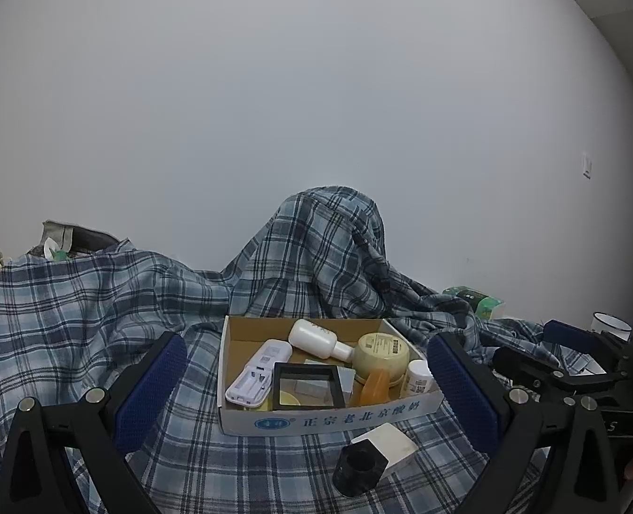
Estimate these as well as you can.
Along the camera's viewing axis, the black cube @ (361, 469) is 16.9 cm out.
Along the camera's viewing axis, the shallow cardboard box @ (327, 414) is 23.6 cm out.
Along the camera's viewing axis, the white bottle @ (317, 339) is 37.4 cm out.
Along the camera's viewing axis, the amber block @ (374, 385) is 27.5 cm out.
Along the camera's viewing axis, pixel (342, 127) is 54.0 cm out.
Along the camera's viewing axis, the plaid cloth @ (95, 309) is 29.1 cm out.
